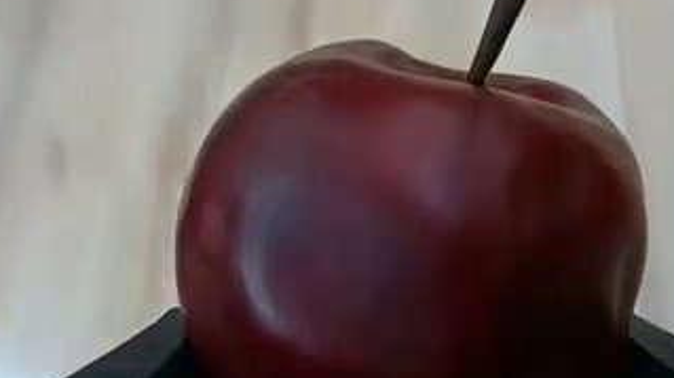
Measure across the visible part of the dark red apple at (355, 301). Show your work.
Real size ≈ 6.0 cm
Edge pixels: (200, 356), (642, 201)
Size in the image = sqrt((642 - 200)^2 + (356 - 201)^2) = 468 px
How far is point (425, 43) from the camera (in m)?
0.297
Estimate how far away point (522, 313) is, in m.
0.077
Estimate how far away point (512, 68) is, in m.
0.278
